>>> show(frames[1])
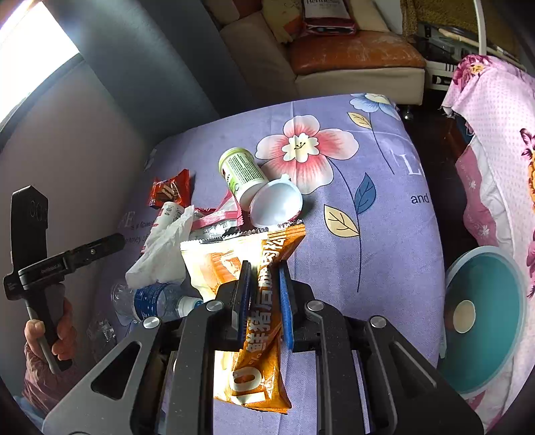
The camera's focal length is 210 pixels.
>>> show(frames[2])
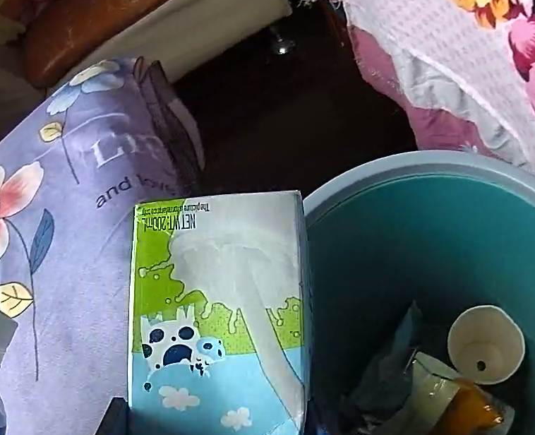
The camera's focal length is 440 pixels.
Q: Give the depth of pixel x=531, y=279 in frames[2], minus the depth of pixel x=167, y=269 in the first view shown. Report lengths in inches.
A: 1.8 inches
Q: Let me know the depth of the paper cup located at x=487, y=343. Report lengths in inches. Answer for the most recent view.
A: 13.7 inches
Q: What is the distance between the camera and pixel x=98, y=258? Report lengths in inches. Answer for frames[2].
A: 10.4 inches
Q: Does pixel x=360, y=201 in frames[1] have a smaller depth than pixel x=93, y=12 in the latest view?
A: Yes
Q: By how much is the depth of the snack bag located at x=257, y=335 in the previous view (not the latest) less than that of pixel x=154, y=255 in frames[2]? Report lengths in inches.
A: 0.9 inches
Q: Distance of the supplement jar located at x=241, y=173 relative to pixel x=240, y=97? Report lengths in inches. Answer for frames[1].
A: 26.2 inches
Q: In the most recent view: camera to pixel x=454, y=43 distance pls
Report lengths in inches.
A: 14.0 inches
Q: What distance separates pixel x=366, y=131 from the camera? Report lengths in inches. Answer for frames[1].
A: 11.0 inches
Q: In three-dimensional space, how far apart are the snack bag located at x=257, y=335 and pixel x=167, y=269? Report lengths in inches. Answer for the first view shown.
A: 6.9 inches
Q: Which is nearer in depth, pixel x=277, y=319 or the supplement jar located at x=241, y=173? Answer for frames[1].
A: Pixel x=277, y=319
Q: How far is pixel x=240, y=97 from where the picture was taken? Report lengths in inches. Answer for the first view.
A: 29.8 inches
